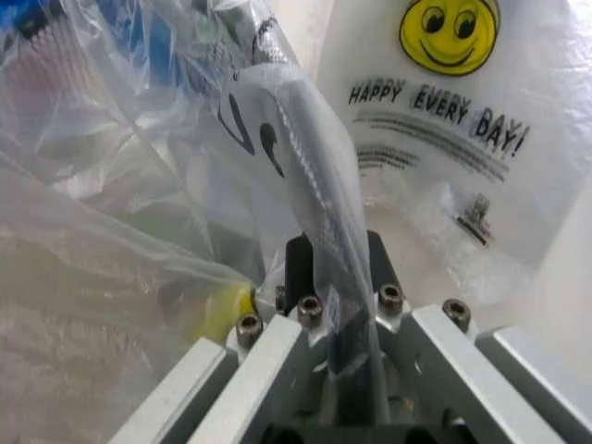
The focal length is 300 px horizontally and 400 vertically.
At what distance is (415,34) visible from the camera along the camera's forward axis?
32.9cm

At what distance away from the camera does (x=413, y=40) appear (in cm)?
33.1

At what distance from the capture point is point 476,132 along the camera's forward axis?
0.30 meters

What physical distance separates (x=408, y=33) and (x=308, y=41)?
0.462 ft

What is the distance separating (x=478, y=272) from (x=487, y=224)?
3.7 centimetres

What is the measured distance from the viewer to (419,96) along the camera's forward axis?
0.35m

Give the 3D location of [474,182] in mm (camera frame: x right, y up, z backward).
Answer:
(187, 34, -308)

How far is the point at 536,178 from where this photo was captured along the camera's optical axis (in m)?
0.25

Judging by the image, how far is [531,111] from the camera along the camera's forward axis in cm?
25.2

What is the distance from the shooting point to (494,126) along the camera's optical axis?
28.2 centimetres

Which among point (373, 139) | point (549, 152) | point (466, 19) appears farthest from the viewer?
point (373, 139)

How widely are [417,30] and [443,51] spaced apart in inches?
1.28

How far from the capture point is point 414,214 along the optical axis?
379 mm

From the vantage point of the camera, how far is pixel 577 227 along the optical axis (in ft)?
1.06

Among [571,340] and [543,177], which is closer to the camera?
[543,177]

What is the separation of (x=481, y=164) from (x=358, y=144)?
5.28 inches

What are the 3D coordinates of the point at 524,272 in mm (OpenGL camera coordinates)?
(199, -29, -257)

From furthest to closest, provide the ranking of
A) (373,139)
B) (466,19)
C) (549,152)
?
(373,139) > (466,19) > (549,152)

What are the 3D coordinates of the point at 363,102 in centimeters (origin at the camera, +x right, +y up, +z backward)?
(8.1, 10.9, -34.9)

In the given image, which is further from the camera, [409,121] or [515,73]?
[409,121]

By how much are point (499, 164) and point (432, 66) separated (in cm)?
11.2

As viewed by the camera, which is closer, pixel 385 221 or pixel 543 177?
pixel 543 177
